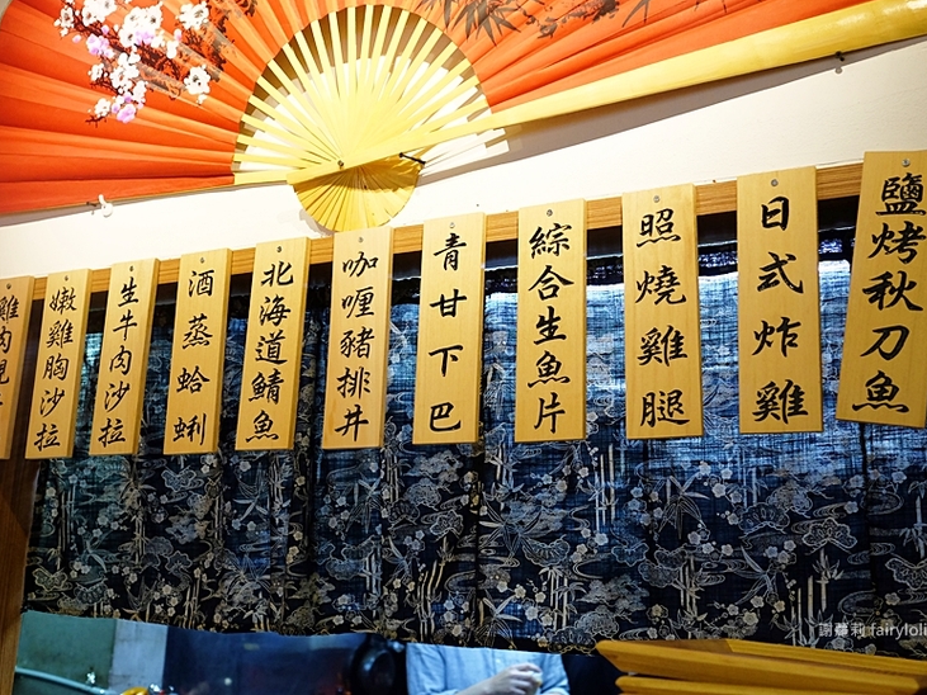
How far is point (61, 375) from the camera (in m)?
1.68
